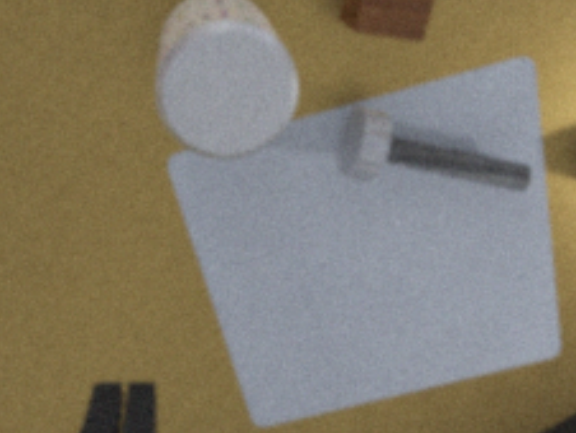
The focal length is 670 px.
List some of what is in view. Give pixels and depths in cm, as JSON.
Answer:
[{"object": "can", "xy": [223, 77], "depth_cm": 33.0}, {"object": "bolt", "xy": [373, 146], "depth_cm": 43.0}]

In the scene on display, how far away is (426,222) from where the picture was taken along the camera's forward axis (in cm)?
51.7

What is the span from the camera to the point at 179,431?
1.895ft

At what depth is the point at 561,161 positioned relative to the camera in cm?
51.0

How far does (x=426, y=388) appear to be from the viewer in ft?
1.941

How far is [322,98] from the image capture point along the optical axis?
459 millimetres

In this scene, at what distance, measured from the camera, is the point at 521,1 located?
450mm
